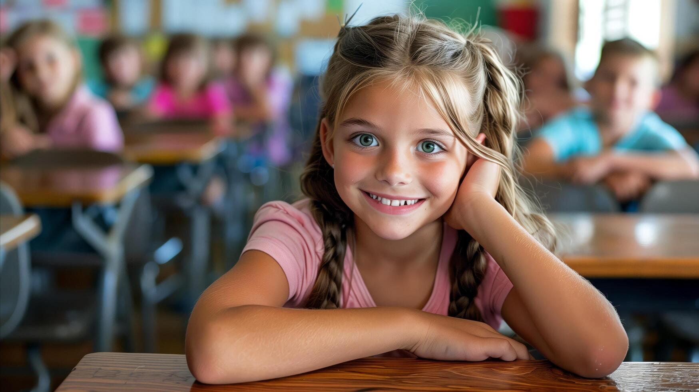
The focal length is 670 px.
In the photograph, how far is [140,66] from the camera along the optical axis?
781 cm

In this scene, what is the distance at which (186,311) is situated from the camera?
301 cm

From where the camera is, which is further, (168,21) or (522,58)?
(168,21)

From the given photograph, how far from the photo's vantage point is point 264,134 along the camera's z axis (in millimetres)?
5141

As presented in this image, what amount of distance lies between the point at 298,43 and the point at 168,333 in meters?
5.88

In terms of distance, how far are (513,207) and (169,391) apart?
0.62 m

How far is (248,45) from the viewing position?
5887 mm

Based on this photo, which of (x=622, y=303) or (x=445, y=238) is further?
(x=622, y=303)

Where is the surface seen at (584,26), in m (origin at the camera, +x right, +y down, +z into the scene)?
(2.46, -1.78, 7.04)

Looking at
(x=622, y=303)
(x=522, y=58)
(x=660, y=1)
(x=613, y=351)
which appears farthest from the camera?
(x=660, y=1)

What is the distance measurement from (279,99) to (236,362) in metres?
5.55

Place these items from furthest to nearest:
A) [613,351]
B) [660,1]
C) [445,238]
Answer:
1. [660,1]
2. [445,238]
3. [613,351]

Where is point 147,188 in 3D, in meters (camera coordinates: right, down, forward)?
(-0.97, -0.04, 3.23)

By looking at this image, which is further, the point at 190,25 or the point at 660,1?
the point at 190,25

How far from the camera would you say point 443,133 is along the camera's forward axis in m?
0.95

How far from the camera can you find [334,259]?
3.42 feet

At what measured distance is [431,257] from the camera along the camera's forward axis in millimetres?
1091

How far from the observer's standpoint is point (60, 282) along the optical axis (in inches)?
132

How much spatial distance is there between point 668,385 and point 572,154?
1702mm

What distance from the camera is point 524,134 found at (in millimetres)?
3045

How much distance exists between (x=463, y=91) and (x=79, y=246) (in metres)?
1.51

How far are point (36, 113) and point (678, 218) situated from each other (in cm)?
257

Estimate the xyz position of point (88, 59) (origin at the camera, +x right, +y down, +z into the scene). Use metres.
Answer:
(-3.12, -1.63, 8.05)
